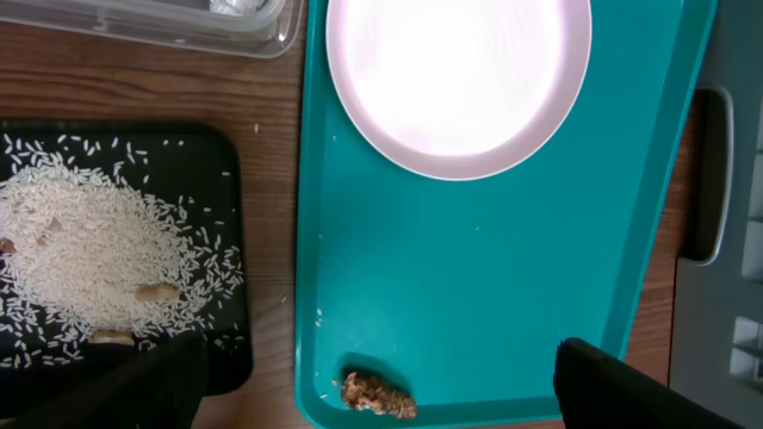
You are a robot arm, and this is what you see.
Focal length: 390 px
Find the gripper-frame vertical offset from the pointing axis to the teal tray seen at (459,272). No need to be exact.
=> It's 11 cm down in the gripper's frame.
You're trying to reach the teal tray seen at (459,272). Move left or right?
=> Right, I think.
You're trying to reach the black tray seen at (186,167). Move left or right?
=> Left, I think.
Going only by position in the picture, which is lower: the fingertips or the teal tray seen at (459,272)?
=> The fingertips are lower in the picture.
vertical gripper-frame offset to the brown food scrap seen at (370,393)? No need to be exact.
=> It's 19 cm down.
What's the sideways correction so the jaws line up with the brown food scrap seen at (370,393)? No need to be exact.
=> Maybe 1 cm to the left.
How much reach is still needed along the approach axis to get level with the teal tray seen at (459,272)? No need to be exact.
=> Around 20 cm forward.
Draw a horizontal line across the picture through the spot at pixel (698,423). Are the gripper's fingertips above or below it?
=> In the picture, the gripper's fingertips are above the spot at pixel (698,423).
